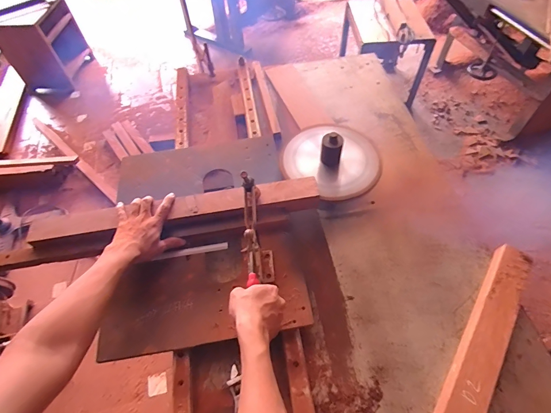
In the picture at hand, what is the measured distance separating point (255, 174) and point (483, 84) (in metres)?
2.108

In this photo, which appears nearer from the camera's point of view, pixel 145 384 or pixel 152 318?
pixel 152 318

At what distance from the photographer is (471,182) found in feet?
5.981

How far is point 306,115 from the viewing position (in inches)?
38.97

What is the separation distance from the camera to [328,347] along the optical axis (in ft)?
2.082

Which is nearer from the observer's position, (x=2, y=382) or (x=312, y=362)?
(x=2, y=382)

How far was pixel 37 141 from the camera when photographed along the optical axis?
1.981m

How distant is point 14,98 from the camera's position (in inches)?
87.07

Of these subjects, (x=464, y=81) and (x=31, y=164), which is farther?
(x=464, y=81)

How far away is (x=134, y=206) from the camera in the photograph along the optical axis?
2.243 ft

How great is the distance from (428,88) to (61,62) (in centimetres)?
240.4

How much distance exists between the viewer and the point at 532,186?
1.789 metres

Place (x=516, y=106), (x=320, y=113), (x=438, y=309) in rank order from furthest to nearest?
(x=516, y=106)
(x=320, y=113)
(x=438, y=309)

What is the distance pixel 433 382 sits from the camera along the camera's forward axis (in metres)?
0.592

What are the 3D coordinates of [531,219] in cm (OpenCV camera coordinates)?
(128.7, 6.5, 168.5)

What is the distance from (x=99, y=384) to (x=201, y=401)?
96.1cm

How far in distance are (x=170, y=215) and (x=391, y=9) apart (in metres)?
1.955

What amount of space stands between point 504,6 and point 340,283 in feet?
4.567

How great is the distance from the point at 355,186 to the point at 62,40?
7.423 feet

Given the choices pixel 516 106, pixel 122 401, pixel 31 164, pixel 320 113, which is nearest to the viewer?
pixel 320 113

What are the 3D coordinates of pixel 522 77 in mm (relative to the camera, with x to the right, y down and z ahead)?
(1311, -686, 1782)

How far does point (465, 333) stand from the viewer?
0.635 m

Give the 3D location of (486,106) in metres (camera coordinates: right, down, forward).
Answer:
(1.338, -0.638, 2.127)
